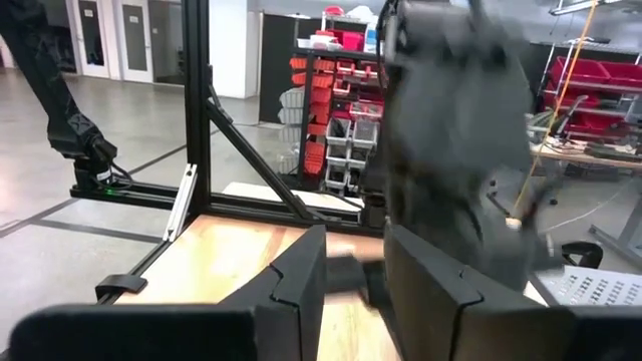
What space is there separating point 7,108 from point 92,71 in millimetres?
1279

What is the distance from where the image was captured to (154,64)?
200.07 inches

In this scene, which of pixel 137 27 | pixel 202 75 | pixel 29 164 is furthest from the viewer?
pixel 137 27

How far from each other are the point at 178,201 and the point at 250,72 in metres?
4.855

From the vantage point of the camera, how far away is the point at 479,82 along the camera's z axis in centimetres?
15.0

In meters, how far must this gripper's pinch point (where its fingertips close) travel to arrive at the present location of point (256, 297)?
0.054

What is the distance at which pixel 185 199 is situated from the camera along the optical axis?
610 mm

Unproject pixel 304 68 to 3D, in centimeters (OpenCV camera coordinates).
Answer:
(-13.9, -88.0, 251.6)

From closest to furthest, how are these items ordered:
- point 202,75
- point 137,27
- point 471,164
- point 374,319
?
point 471,164
point 374,319
point 202,75
point 137,27

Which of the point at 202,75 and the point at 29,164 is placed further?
the point at 29,164

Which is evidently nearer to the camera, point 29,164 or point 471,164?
point 471,164

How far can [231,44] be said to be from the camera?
4962mm

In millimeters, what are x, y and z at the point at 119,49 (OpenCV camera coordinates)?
(-3125, -2043, 4959)

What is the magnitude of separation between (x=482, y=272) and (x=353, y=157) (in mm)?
2183

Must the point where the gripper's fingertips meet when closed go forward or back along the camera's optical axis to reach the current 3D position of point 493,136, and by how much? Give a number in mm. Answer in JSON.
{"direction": "forward", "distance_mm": 41}

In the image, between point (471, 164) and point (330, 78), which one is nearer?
point (471, 164)

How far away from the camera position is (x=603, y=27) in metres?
4.178

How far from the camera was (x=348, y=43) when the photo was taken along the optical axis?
2273 mm

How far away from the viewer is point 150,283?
1.540 feet

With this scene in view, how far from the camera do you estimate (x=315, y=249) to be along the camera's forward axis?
8.4 centimetres

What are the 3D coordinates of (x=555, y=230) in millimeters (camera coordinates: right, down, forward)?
(1929, 399, 2663)

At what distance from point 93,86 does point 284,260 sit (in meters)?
6.456

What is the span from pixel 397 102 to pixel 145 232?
7.494ft

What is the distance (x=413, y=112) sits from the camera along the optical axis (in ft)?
0.507

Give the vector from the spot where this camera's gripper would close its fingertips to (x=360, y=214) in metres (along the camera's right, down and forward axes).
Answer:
(0.069, 0.048, 0.564)

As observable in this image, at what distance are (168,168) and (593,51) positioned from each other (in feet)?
17.470

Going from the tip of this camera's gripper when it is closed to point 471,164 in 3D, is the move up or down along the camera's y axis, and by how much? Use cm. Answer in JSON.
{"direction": "up", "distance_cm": 2.7}
